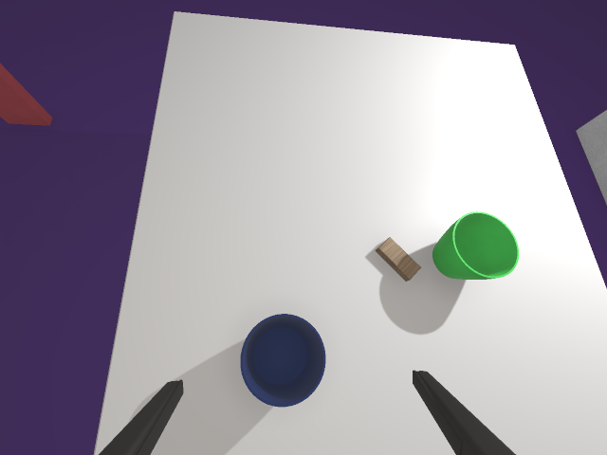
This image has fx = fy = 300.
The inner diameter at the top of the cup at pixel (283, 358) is 7cm.
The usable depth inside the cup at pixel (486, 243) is 6cm.
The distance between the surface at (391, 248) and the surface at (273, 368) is 20cm.
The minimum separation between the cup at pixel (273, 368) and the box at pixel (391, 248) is 14cm.
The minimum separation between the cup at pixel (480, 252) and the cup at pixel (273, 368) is 18cm.
